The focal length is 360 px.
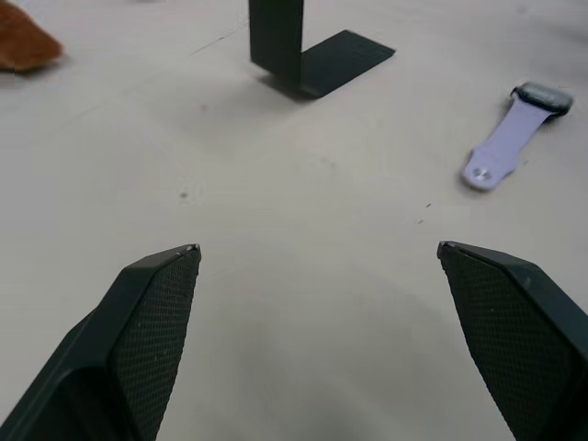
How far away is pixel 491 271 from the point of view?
0.077 meters

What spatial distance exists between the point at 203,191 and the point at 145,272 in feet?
0.462

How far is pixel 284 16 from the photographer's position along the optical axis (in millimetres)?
221

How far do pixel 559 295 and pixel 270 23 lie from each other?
0.225 m

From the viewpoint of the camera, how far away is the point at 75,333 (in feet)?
0.216

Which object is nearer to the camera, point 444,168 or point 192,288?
point 192,288

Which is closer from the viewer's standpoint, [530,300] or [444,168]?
[530,300]

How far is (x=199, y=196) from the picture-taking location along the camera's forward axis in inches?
8.17

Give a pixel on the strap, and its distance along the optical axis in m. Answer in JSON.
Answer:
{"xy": [500, 152], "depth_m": 0.225}

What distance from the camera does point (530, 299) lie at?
65mm

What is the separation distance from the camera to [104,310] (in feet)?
0.209

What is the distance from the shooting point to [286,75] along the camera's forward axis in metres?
0.246

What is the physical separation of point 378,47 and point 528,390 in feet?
1.029

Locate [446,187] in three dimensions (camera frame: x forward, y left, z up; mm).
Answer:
(210, -93, 19)

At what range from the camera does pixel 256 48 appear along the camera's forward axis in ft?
0.811

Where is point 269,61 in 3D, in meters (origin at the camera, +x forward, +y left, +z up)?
(0.246, 0.014, 0.110)

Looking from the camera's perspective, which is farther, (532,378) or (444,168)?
(444,168)

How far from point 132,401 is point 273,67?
232 mm
